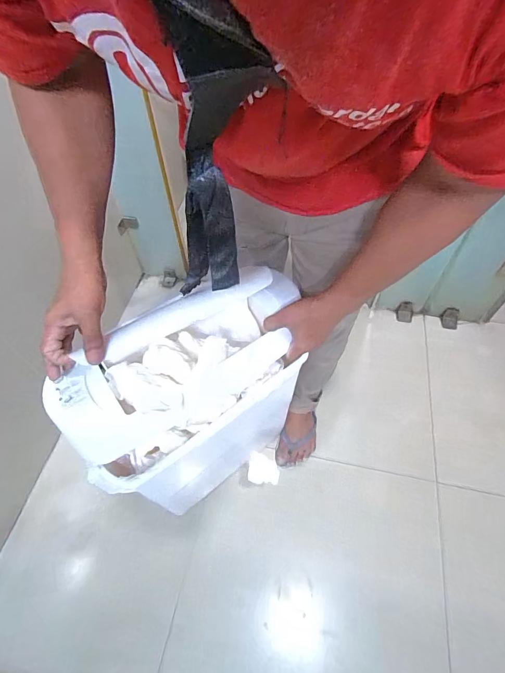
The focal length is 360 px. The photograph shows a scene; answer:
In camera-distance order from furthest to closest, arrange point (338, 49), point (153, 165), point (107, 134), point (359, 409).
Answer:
point (153, 165)
point (359, 409)
point (107, 134)
point (338, 49)

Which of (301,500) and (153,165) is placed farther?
(153,165)

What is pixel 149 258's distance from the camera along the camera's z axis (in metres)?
1.370

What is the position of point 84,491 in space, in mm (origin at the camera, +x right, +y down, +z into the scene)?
(-434, 399, 923)

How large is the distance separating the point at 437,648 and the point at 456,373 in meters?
0.753

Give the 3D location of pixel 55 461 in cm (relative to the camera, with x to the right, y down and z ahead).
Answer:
(-52.9, 33.6, 96.4)

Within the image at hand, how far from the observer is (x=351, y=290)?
0.486 meters

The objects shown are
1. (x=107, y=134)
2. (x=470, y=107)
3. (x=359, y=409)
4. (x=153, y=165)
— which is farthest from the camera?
(x=153, y=165)

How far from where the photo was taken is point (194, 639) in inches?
30.36

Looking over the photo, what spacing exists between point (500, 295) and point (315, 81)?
1.153 metres

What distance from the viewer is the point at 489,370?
117.3 cm

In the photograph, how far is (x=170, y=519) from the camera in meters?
0.902

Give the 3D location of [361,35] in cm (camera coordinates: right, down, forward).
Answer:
(5.5, -15.2, 18.1)

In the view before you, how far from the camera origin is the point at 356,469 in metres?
0.989

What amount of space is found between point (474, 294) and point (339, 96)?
1.120m

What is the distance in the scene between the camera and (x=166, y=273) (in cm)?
137.3

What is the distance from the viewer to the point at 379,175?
47.4 cm

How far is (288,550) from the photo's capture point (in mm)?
873

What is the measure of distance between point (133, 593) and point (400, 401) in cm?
87.9

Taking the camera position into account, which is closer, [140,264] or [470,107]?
[470,107]

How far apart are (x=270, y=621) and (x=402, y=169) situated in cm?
91.5

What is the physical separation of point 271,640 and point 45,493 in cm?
64.2

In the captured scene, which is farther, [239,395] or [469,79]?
[239,395]
